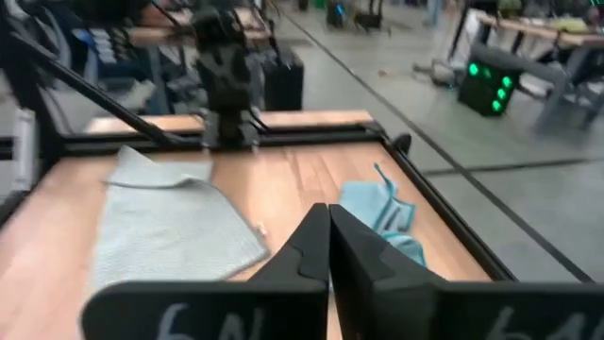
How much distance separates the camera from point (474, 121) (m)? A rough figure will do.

Approx. 2.9 m.

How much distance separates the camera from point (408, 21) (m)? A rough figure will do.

Approx. 5.4 m.

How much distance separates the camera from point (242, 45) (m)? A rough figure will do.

Approx. 0.5 m.

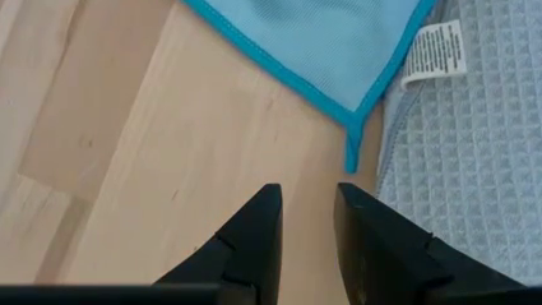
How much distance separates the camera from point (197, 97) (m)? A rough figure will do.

Approx. 0.2 m.

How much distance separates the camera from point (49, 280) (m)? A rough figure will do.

Approx. 0.2 m.

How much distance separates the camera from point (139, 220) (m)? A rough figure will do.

Approx. 0.2 m.

